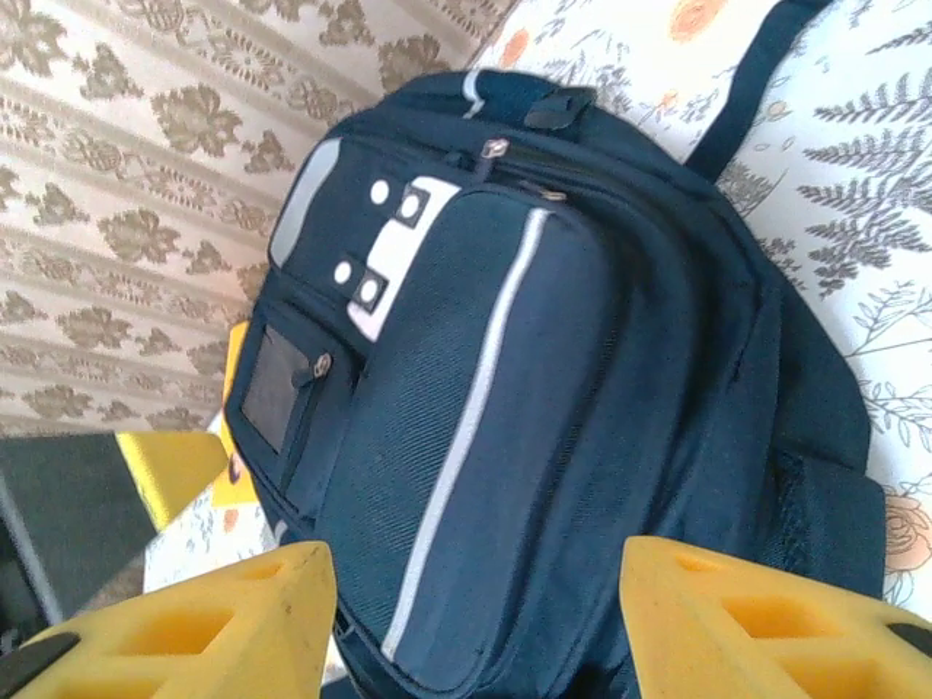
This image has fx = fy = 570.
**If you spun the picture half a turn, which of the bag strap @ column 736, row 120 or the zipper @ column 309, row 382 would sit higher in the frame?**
the zipper

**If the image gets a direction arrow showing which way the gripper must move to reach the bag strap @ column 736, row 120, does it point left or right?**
right

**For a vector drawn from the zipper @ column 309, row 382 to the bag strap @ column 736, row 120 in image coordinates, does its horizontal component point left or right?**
right

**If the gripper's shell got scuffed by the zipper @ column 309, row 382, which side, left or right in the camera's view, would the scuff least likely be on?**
right

